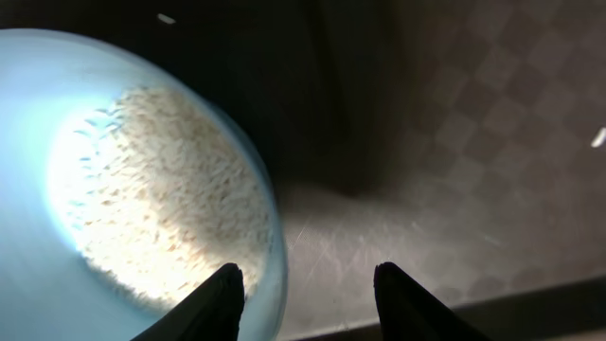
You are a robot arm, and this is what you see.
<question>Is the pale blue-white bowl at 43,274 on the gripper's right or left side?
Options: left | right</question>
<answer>left</answer>
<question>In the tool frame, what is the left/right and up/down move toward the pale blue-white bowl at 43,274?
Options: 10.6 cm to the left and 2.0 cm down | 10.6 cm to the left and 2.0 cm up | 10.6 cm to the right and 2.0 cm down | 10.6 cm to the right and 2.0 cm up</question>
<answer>10.6 cm to the left and 2.0 cm down</answer>
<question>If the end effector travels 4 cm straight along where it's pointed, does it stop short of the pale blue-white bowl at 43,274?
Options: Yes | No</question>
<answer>No</answer>
